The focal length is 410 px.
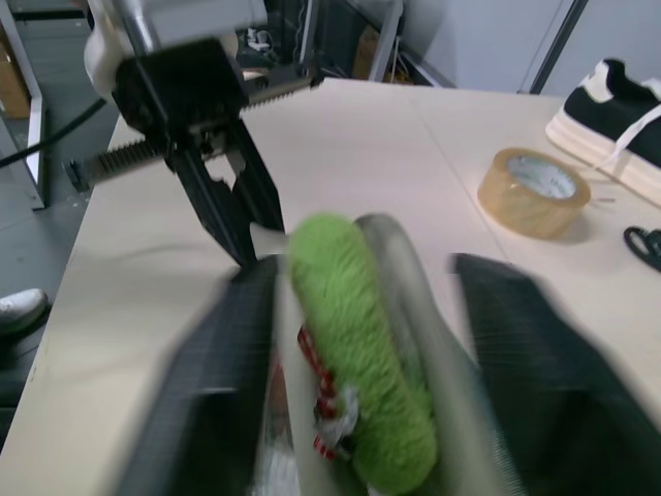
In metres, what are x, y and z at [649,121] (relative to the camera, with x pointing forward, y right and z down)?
(0.492, 0.397, -0.155)

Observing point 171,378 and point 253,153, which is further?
point 253,153

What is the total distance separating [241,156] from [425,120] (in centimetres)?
47.7

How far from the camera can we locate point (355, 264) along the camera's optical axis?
0.309 feet

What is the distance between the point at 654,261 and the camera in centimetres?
40.7

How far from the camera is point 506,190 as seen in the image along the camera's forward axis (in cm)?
41.8

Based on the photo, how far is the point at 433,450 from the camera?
0.083 meters

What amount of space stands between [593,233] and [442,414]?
1.479 ft

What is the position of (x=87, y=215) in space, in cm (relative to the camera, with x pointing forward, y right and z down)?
(34.4, -20.2, -2.7)

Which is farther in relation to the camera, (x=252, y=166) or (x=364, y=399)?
(x=252, y=166)

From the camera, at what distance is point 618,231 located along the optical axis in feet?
1.478

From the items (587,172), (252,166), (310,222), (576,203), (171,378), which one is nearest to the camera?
(171,378)

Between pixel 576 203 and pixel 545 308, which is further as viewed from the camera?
pixel 576 203

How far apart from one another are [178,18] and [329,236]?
9.1 cm

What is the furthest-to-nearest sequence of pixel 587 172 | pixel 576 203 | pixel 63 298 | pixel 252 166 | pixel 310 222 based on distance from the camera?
pixel 587 172, pixel 576 203, pixel 63 298, pixel 252 166, pixel 310 222

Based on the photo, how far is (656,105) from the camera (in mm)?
494

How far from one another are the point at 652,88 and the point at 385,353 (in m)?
0.626

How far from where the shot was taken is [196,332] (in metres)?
0.070

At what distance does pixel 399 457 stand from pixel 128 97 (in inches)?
6.36

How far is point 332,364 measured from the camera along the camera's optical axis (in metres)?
0.087

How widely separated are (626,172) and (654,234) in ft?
0.386

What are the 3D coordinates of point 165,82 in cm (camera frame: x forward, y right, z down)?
(15.1, -5.9, -6.2)

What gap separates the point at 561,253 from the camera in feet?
1.345
